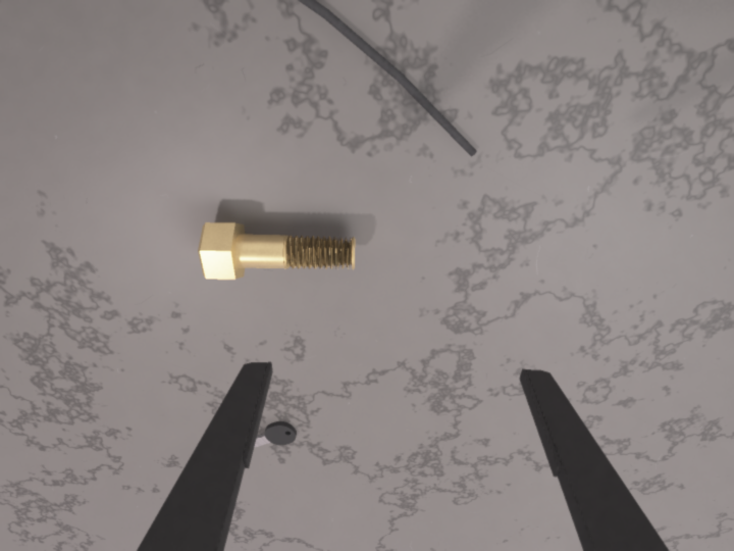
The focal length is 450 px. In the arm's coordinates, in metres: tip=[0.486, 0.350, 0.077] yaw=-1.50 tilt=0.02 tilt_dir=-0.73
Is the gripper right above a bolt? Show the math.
Bolt: at (266, 251)
Where the gripper would land: (385, 220)
Error right in the picture ≈ -0.054 m
Error up in the picture ≈ -0.007 m
Picture right, in the arm's axes = (cos(yaw), sin(yaw)) = (cos(-1.50), sin(-1.50)) = (0.071, -0.997)
Picture up, in the arm's axes = (-sin(yaw), cos(yaw)) = (0.997, 0.071)
Move = error right · picture right + error up · picture up = -0.054 · (0.071, -0.997) + (-0.007) · (0.997, 0.071) = (-0.011, 0.053) m
New position = tip + move = (0.486, 0.350) + (-0.011, 0.053) = (0.475, 0.403) m
Distance to move = √((-0.011)² + 0.053²) = 0.054 m
Lined up (within 0.02 m)? 0.054 ≥ 0.02, so no
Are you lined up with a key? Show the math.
Key: at (277, 434)
Where the gripper would land: (385, 220)
Error right in the picture ≈ -0.064 m
Error up in the picture ≈ -0.157 m
Picture right, in the arm's axes = (cos(yaw), sin(yaw)) = (cos(-1.50), sin(-1.50)) = (0.071, -0.997)
Picture up, in the arm's axes = (-sin(yaw), cos(yaw)) = (0.997, 0.071)
Move = error right · picture right + error up · picture up = -0.064 · (0.071, -0.997) + (-0.157) · (0.997, 0.071) = (-0.161, 0.053) m
New position = tip + move = (0.486, 0.350) + (-0.161, 0.053) = (0.325, 0.403) m
Distance to move = √((-0.161)² + 0.053²) = 0.169 m
Lined up (within 0.02 m)? 0.169 ≥ 0.02, so no
